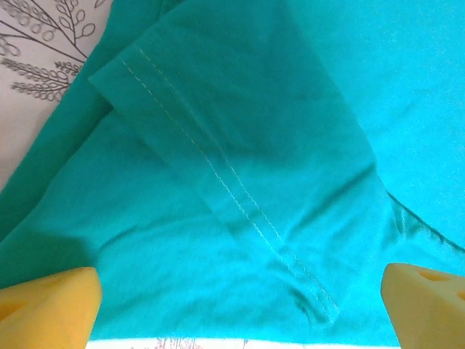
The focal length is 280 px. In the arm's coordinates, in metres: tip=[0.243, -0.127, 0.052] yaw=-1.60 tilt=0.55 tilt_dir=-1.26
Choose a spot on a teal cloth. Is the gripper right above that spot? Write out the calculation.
Teal cloth: pixel (200, 169)
Spot straight below the gripper: (197, 234)
Gap right in the picture ≈ 0.002 m
Gap up in the picture ≈ 0.029 m
Picture right, in the arm's axes = (cos(yaw), sin(yaw)) = (cos(-1.60), sin(-1.60)) = (-0.029, -1.000)
Picture up, in the arm's axes = (-sin(yaw), cos(yaw)) = (1.000, -0.029)
Move = gap right · picture right + gap up · picture up = 0.002 · (-0.029, -1.000) + 0.029 · (1.000, -0.029) = (0.029, -0.003) m
Target = tip + move = (0.243, -0.127) + (0.029, -0.003) = (0.272, -0.130) m
Distance to move = √(0.029² + (-0.003)²) = 0.029 m
Lined up (within 0.02 m)? 0.029 ≥ 0.02, so no
